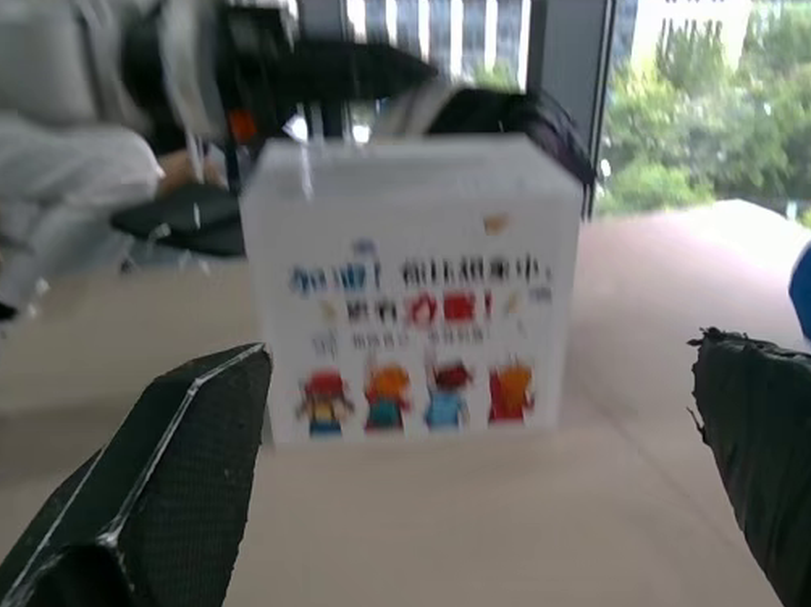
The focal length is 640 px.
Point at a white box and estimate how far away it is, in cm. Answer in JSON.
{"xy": [411, 263], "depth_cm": 30.7}
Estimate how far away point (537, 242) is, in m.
0.306
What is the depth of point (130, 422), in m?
0.072
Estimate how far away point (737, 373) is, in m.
0.089
